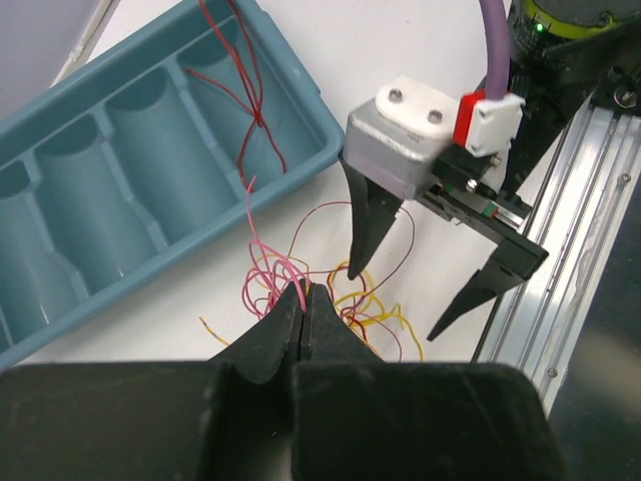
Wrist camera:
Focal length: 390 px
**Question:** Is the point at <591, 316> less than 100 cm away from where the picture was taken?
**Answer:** yes

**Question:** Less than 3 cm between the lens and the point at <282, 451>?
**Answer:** no

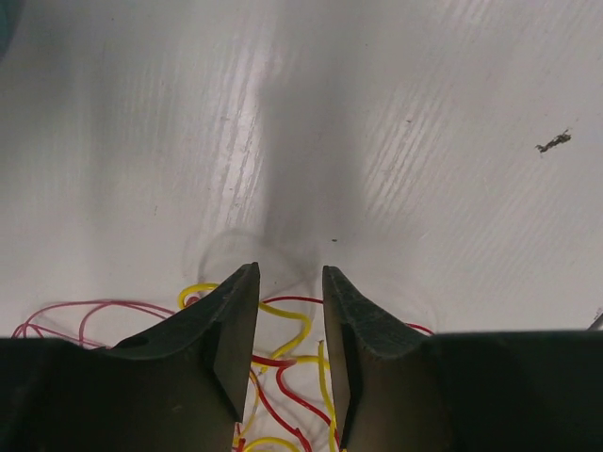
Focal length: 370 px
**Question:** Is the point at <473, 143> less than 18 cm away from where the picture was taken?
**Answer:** yes

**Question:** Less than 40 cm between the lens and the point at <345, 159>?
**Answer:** yes

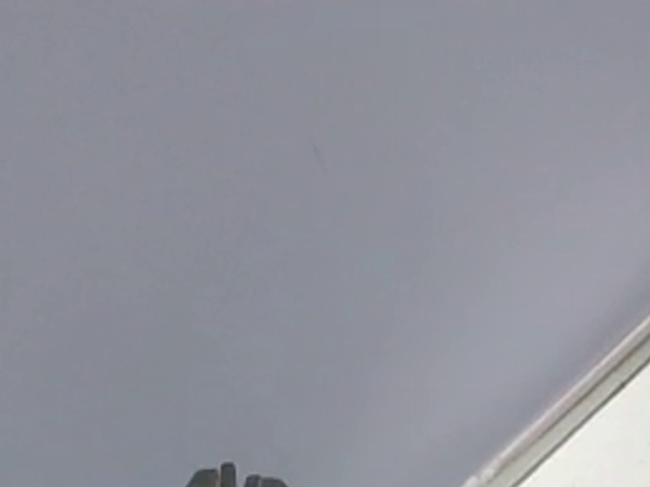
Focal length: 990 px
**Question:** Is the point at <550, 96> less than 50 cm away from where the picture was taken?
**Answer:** no

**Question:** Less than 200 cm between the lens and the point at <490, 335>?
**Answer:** yes

